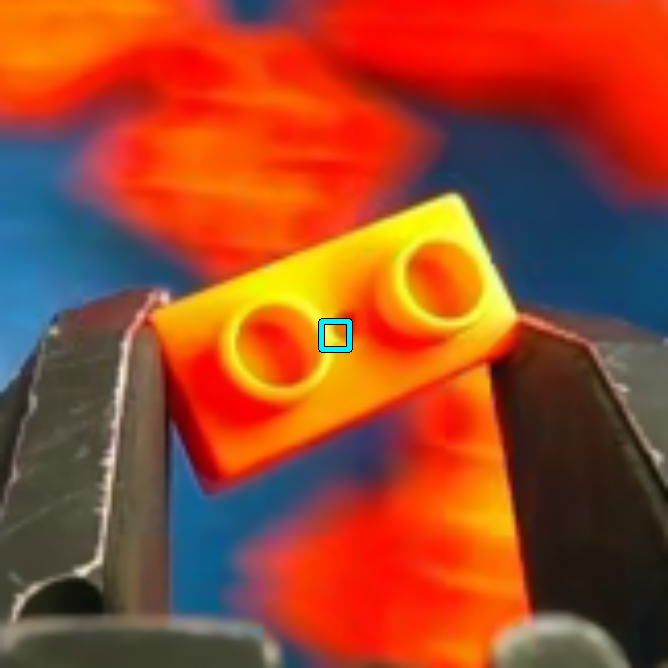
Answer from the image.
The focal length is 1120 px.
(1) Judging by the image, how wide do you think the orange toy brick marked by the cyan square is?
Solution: 1.6 cm
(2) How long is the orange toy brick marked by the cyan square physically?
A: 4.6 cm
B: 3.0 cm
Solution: B: 3.0 cm
